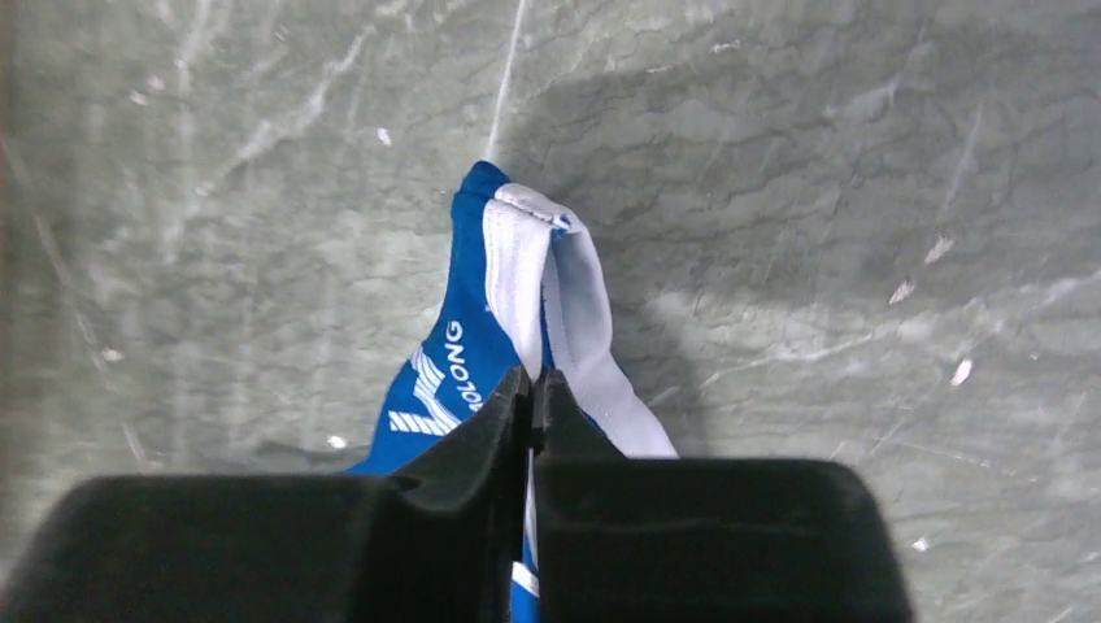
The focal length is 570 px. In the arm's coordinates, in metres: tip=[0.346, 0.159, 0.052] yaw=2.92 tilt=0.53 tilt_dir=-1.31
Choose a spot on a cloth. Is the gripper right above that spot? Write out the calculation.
Cloth: at (525, 312)
Spot straight below the gripper: (559, 347)
Error right in the picture ≈ -0.006 m
Error up in the picture ≈ 0.016 m
Picture right, in the arm's axes = (cos(yaw), sin(yaw)) = (cos(2.92), sin(2.92)) = (-0.976, 0.220)
Picture up, in the arm's axes = (-sin(yaw), cos(yaw)) = (-0.220, -0.976)
Move = error right × picture right + error up × picture up = -0.006 × (-0.976, 0.220) + 0.016 × (-0.220, -0.976) = (0.002, -0.017) m
Goal = tip + move = (0.346, 0.159) + (0.002, -0.017) = (0.348, 0.142) m
Length of the move = √(0.002² + (-0.017)²) = 0.017 m
Lined up (within 0.02 m)? 0.017 < 0.02, so yes
